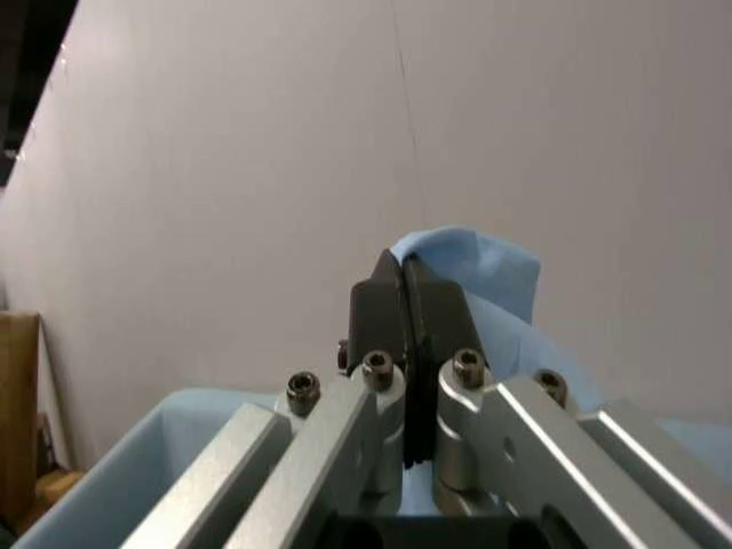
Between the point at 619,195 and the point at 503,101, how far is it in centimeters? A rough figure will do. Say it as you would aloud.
twenty centimetres

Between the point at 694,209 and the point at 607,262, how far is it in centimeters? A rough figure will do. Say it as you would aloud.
eleven centimetres

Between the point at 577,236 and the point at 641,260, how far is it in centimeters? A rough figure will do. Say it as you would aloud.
eight centimetres

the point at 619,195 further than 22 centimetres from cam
yes

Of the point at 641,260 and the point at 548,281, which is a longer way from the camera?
the point at 548,281

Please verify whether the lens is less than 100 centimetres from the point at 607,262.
yes

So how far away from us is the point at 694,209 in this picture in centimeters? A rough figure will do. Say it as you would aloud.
forty-seven centimetres

